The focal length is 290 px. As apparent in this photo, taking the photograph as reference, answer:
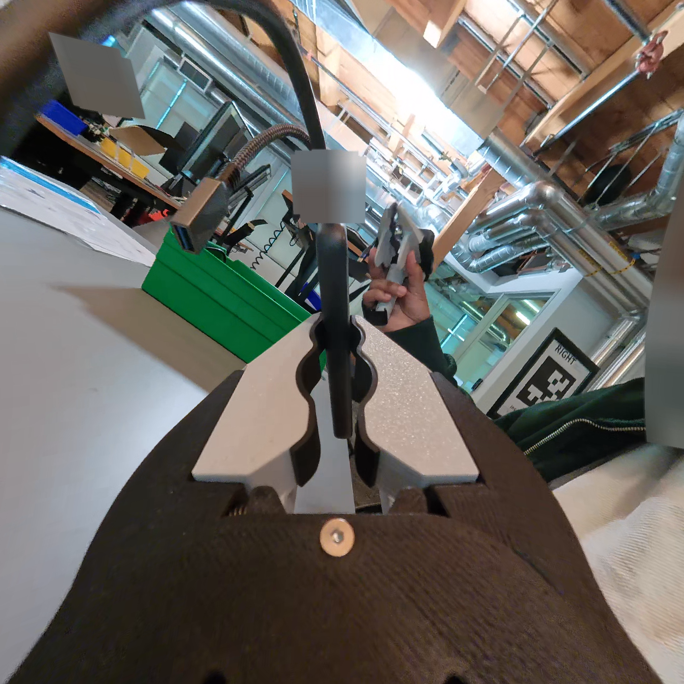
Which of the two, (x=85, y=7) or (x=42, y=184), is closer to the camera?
(x=85, y=7)

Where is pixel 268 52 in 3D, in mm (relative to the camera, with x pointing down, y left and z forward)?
(-4504, 1143, 4460)

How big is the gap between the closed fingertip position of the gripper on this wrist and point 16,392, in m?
0.193

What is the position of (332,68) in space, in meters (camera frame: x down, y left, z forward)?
(-3.592, 0.120, 3.775)

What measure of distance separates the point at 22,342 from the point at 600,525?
1.530ft

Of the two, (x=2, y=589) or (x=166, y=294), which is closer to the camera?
(x=2, y=589)

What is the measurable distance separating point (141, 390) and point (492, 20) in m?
3.660

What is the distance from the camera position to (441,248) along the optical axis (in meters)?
2.927

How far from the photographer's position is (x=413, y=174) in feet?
13.865

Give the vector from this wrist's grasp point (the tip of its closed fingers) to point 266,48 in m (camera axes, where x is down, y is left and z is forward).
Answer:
(-4.488, 1.161, 4.247)

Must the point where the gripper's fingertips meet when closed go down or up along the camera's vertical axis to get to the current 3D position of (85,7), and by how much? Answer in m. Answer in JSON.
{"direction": "up", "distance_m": 0.043}

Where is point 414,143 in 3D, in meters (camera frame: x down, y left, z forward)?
(-2.799, -1.029, 4.052)

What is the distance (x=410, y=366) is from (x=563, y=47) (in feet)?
11.044

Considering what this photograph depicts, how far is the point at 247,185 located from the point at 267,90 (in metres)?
4.236

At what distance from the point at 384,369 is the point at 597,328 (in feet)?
12.016

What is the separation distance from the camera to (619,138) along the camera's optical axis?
7.992 feet

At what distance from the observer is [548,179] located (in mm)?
2366

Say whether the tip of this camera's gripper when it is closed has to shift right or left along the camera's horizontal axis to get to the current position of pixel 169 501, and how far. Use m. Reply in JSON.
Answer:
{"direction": "left", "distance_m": 0.036}

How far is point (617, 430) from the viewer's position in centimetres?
28.7

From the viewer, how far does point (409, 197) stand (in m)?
4.384

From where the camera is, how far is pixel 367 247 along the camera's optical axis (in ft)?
5.724

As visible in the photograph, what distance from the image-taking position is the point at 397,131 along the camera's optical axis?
11.613 ft

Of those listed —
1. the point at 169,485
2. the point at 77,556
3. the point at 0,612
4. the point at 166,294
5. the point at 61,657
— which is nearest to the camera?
the point at 61,657

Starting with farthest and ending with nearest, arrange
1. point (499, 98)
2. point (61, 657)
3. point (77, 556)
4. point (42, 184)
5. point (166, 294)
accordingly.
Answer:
point (499, 98), point (42, 184), point (166, 294), point (77, 556), point (61, 657)

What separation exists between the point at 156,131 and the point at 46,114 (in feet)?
1.884

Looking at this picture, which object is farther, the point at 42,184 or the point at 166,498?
the point at 42,184

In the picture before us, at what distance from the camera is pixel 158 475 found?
64 millimetres
